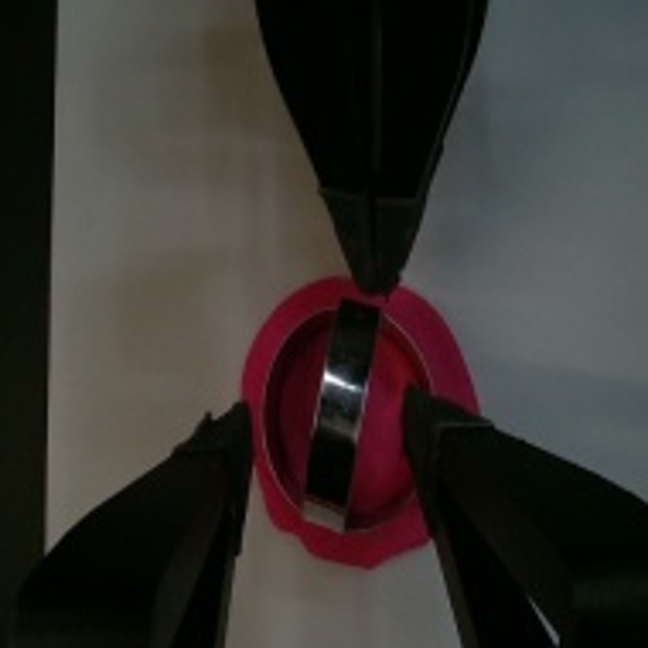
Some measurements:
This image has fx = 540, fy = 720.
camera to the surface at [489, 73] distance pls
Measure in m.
about 0.210 m
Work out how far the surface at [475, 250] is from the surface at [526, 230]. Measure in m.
about 0.019 m
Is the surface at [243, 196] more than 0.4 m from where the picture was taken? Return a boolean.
false
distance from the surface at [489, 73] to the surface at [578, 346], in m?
about 0.084 m
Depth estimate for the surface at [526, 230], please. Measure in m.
about 0.203 m
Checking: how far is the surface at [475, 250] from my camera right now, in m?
about 0.204 m
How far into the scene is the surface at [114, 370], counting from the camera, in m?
about 0.212 m
